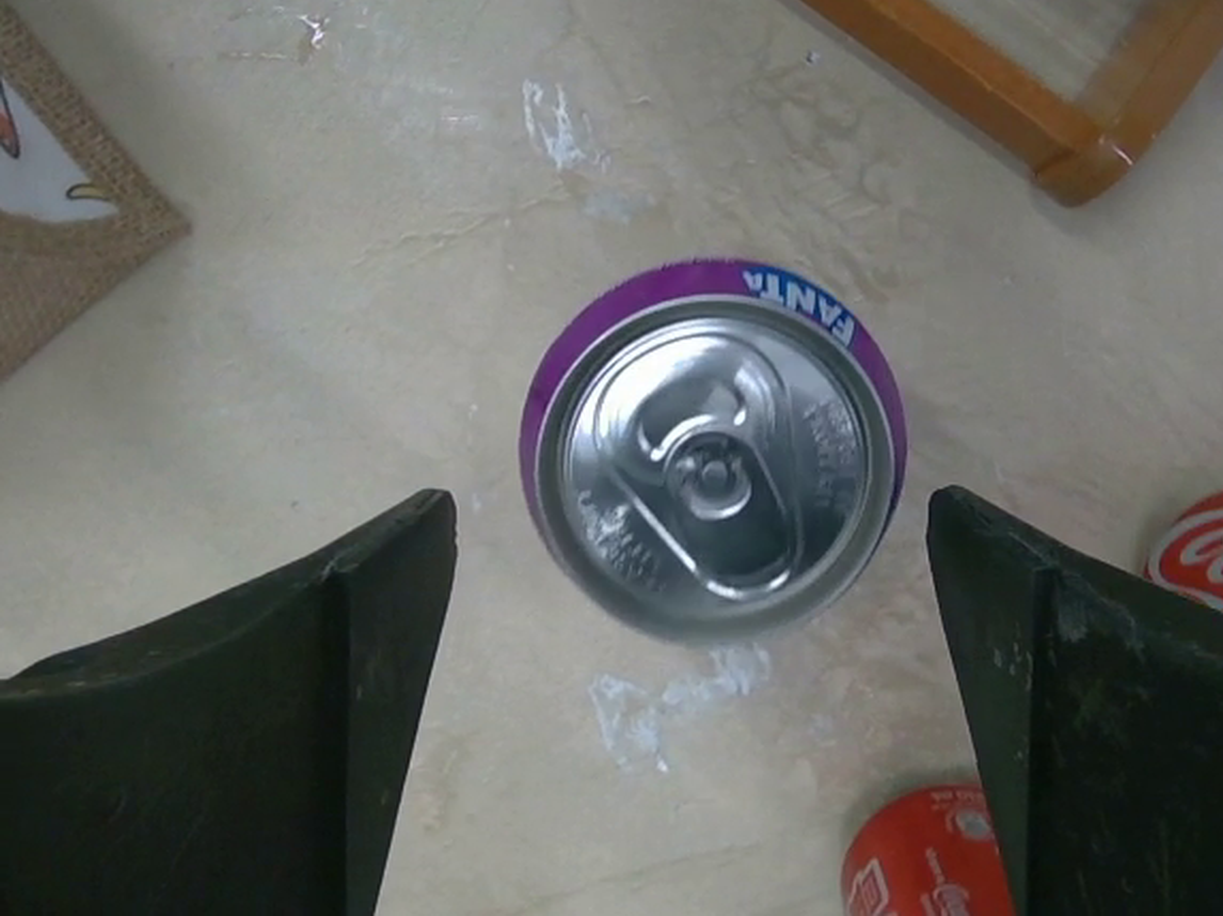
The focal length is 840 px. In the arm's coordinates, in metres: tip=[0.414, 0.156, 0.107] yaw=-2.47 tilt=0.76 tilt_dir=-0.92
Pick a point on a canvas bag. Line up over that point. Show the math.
Canvas bag: at (82, 216)
Where the gripper would land: (690, 503)
Offset right in the picture ≈ -0.155 m
Offset up in the picture ≈ 0.058 m
Picture right, in the arm's axes = (cos(yaw), sin(yaw)) = (cos(-2.47), sin(-2.47)) = (-0.783, -0.622)
Picture up, in the arm's axes = (-sin(yaw), cos(yaw)) = (0.622, -0.783)
Move = offset right × picture right + offset up × picture up = -0.155 × (-0.783, -0.622) + 0.058 × (0.622, -0.783) = (0.157, 0.051) m
Target = tip + move = (0.414, 0.156) + (0.157, 0.051) = (0.571, 0.207) m
Distance to move = √(0.157² + 0.051²) = 0.165 m
Lined up before the move (within 0.02 m)? 0.165 ≥ 0.02, so no
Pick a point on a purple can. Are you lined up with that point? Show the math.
Purple can: at (713, 419)
Where the gripper would land: (690, 503)
Offset right in the picture ≈ 0.003 m
Offset up in the picture ≈ 0.018 m
Picture right, in the arm's axes = (cos(yaw), sin(yaw)) = (cos(-2.47), sin(-2.47)) = (-0.783, -0.622)
Picture up, in the arm's axes = (-sin(yaw), cos(yaw)) = (0.622, -0.783)
Move = offset right × picture right + offset up × picture up = 0.003 × (-0.783, -0.622) + 0.018 × (0.622, -0.783) = (0.009, -0.016) m
Target = tip + move = (0.414, 0.156) + (0.009, -0.016) = (0.423, 0.140) m
Distance to move = √(0.009² + (-0.016)²) = 0.018 m
Lined up (within 0.02 m)? 0.018 < 0.02, so yes
